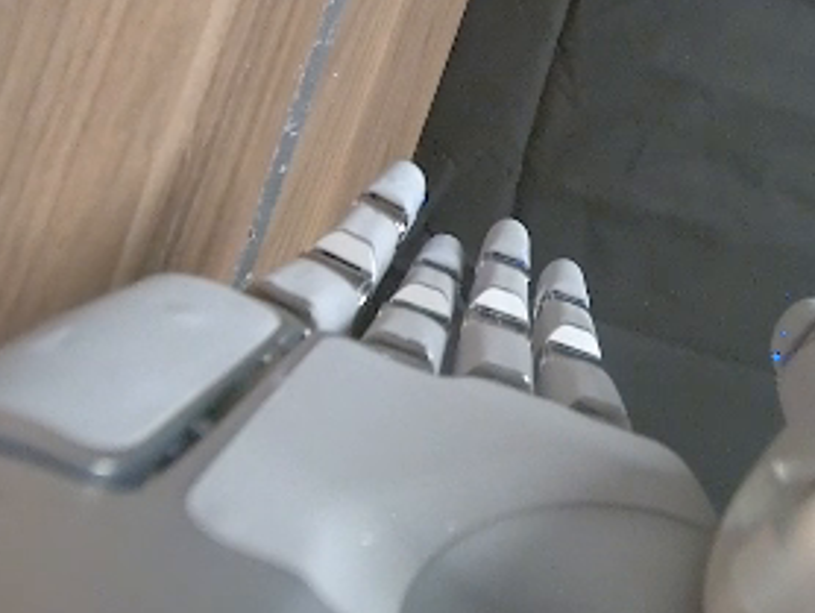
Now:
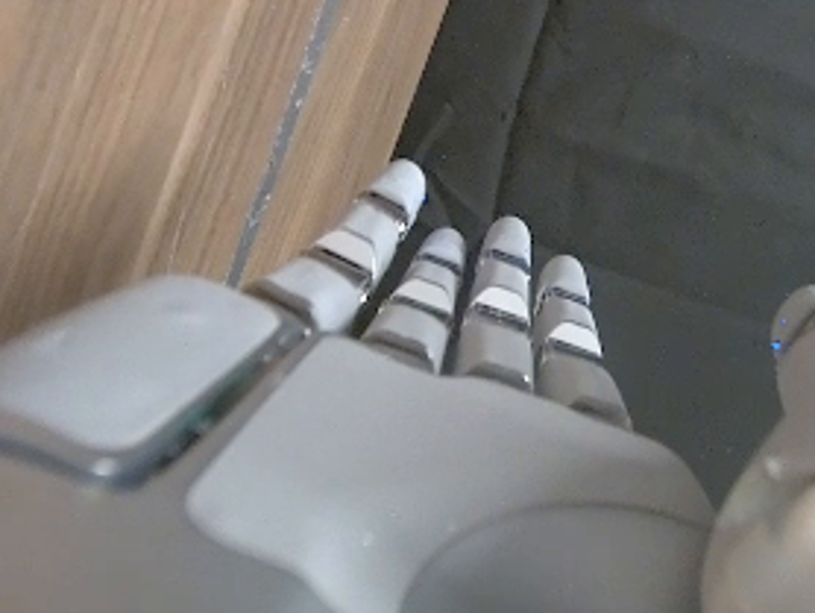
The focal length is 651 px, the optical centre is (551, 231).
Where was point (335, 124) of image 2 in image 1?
[327, 189]
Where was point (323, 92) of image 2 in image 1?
[312, 155]
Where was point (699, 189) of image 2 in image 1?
[719, 239]
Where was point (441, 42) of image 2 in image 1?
[441, 96]
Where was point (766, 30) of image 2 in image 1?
[782, 71]
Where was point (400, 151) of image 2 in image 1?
hidden
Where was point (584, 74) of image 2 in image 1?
[593, 124]
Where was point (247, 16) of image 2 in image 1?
[215, 74]
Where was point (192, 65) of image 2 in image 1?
[144, 134]
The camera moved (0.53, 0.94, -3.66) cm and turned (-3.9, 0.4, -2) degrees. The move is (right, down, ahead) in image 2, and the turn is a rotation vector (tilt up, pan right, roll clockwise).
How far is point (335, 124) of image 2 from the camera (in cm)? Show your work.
Match in image 1: (327, 189)
Lens distortion: small, but non-square pixels can throw off triangulation
Estimated depth ≈ 38.7 cm
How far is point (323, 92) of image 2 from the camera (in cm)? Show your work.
Match in image 1: (312, 155)
Lens distortion: small, but non-square pixels can throw off triangulation
Estimated depth ≈ 34.3 cm
